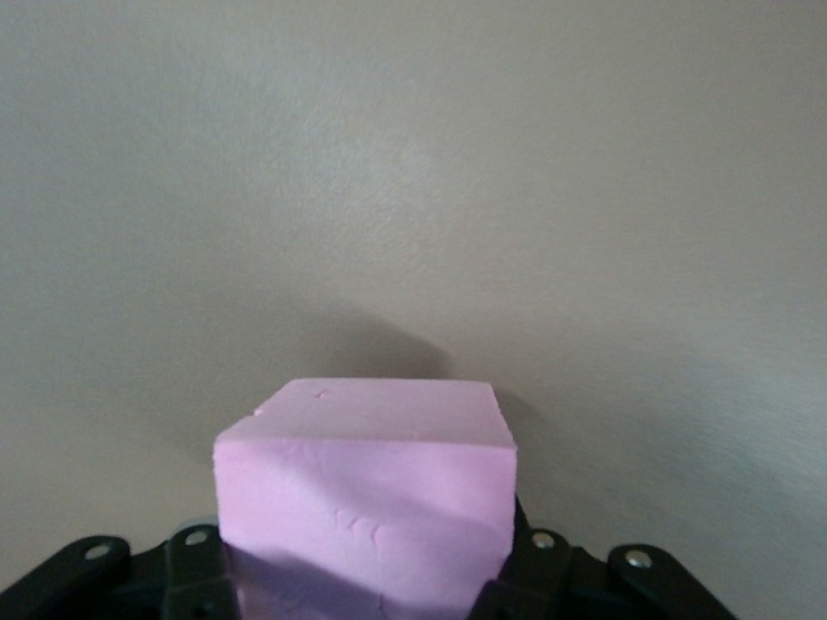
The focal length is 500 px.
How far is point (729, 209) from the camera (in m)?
0.169
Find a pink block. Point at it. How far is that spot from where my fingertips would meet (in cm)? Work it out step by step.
Where the fingertips would meet: at (386, 504), depth ~ 16.4 cm
Pink block: at (366, 490), depth ~ 10.5 cm
Forward = object depth - fingertip depth = 10.5 - 16.4 = -5.9 cm
Right of the fingertips ~ 0.0 cm
Down from the fingertips ~ -2.6 cm
Straight-line distance = sqrt(forward**2 + right**2 + down**2) = sqrt((-5.9)**2 + 0.0**2 + (-2.6)**2) = 6.4 cm
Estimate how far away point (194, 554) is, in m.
0.106
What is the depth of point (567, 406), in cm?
18.0
